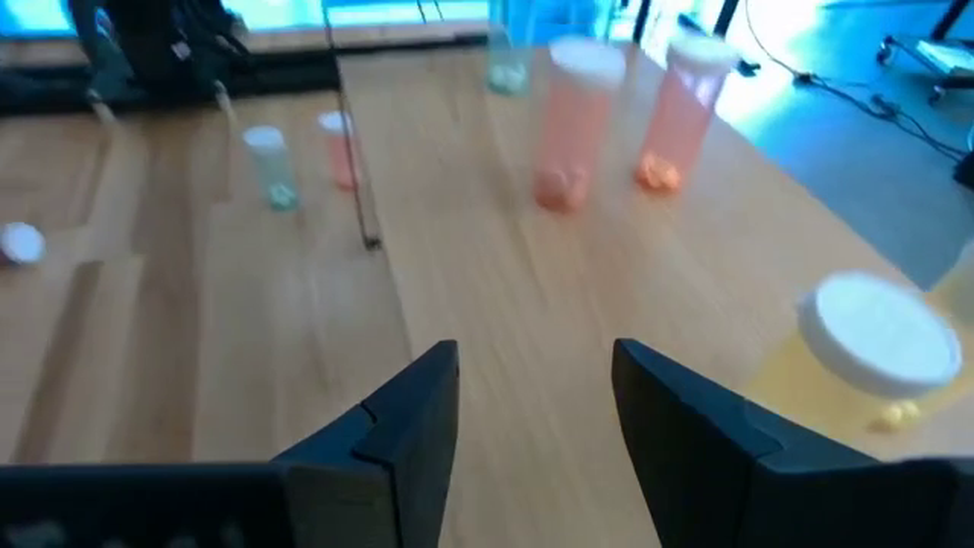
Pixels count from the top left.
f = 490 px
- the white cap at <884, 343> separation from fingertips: 2.6 in.
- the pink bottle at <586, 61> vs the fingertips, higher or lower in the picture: Higher.
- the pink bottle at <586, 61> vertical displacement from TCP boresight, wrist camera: Up by 2.6 in.
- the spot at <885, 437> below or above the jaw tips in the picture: Below.
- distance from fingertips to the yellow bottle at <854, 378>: 2.3 in.
